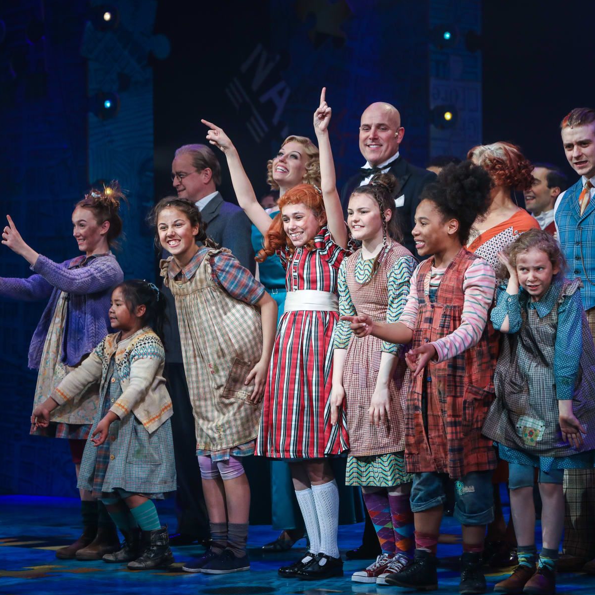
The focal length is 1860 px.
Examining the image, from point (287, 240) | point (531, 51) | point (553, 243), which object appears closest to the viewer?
point (553, 243)

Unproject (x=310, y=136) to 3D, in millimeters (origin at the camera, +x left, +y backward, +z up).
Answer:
(-88, -12407, 1071)

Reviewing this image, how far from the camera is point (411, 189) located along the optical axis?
812cm

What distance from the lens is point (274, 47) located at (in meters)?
12.4

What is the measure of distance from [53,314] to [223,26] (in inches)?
145

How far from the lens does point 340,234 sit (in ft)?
24.9

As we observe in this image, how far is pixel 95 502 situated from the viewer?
28.2ft

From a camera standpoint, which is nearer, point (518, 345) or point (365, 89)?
point (518, 345)

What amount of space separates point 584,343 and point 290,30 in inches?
246

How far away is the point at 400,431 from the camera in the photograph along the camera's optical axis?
22.5 feet

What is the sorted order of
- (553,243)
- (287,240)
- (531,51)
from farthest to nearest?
(531,51), (287,240), (553,243)

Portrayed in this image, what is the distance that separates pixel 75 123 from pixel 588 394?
21.9ft

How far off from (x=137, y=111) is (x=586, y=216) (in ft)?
17.7

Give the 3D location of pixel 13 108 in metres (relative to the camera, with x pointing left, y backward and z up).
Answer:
(1.96, -12.83, 1.30)

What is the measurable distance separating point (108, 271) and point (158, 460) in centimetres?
131

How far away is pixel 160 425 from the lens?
806 cm

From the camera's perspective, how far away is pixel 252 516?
10.0 metres

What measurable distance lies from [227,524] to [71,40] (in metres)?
5.56

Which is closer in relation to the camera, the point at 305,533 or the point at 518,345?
the point at 518,345

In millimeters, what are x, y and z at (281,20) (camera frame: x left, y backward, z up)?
(105, -12415, 1846)

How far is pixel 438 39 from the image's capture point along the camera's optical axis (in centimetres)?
1195

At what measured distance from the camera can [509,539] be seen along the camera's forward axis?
7519mm
